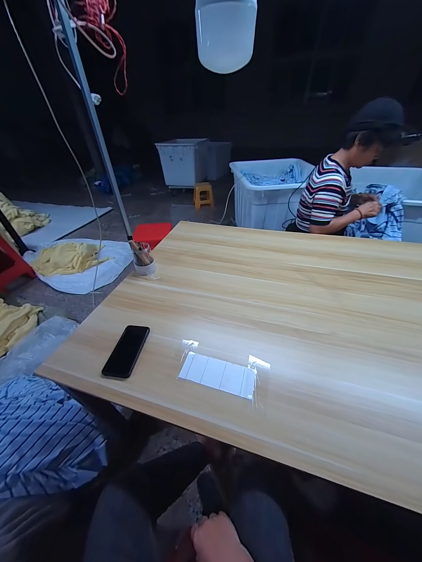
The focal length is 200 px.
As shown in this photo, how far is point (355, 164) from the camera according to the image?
0.956m

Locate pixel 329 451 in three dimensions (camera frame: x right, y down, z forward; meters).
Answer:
(0.235, 0.338, 0.399)

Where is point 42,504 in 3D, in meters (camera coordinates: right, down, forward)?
(-0.565, 0.752, 0.677)

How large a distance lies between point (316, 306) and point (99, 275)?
1794mm

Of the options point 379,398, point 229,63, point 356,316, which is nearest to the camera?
point 229,63

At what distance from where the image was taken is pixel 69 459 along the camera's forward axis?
0.764 meters

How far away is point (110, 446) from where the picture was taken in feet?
2.851

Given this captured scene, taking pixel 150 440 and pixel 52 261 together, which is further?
pixel 52 261

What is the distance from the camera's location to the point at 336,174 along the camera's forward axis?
37.61 inches

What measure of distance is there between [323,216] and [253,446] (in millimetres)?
1026

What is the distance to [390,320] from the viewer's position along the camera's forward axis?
60.2cm

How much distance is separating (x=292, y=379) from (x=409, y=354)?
13.06 inches

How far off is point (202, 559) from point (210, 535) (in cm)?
2.9

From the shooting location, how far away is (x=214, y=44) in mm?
406

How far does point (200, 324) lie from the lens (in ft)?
2.086

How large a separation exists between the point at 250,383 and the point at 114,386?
341mm

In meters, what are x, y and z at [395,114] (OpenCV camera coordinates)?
(0.728, -0.658, 0.797)

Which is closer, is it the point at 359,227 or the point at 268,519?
the point at 268,519

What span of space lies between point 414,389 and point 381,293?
0.350 meters

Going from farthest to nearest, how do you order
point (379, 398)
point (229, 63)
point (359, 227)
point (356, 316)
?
point (359, 227) > point (356, 316) > point (379, 398) > point (229, 63)

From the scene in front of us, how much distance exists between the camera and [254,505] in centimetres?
38.8

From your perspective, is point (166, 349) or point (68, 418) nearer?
point (166, 349)

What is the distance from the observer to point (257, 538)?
358 mm
